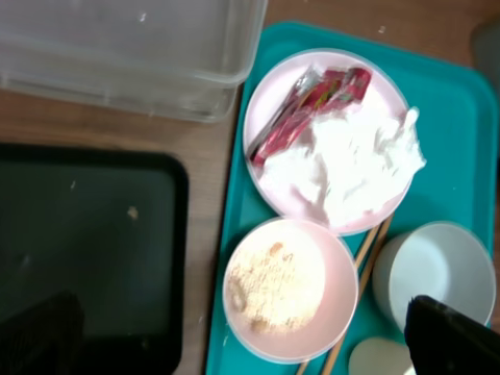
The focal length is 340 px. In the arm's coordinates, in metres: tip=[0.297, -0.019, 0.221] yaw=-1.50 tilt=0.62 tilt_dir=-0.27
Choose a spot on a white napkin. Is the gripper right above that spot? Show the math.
White napkin: pixel (360, 166)
Going straight down, the gripper lands at: (187, 253)
Offset right in the image ≈ 0.171 m
Offset up in the image ≈ 0.088 m
Image right, in the arm's axes = (cos(yaw), sin(yaw)) = (cos(-1.50), sin(-1.50)) = (0.071, -0.997)
Image up, in the arm's axes = (-sin(yaw), cos(yaw)) = (0.997, 0.071)
Move = offset right * image right + offset up * image up = 0.171 * (0.071, -0.997) + 0.088 * (0.997, 0.071) = (0.100, -0.164) m
New position = tip + move = (0.297, -0.019) + (0.100, -0.164) = (0.397, -0.183) m
Length of the move = sqrt(0.100^2 + (-0.164)^2) = 0.192 m
Lined up (within 0.02 m)? 0.192 >= 0.02, so no
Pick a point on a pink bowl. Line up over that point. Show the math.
Pink bowl: pixel (289, 286)
Going straight down, the gripper lands at: (187, 253)
Offset right in the image ≈ 0.097 m
Offset up in the image ≈ -0.032 m
Image right, in the arm's axes = (cos(yaw), sin(yaw)) = (cos(-1.50), sin(-1.50)) = (0.071, -0.997)
Image up, in the arm's axes = (-sin(yaw), cos(yaw)) = (0.997, 0.071)
Move = offset right * image right + offset up * image up = 0.097 * (0.071, -0.997) + (-0.032) * (0.997, 0.071) = (-0.025, -0.099) m
New position = tip + move = (0.297, -0.019) + (-0.025, -0.099) = (0.272, -0.118) m
Length of the move = sqrt((-0.025)^2 + (-0.099)^2) = 0.102 m
Lined up before the move (within 0.02 m)? 0.102 >= 0.02, so no
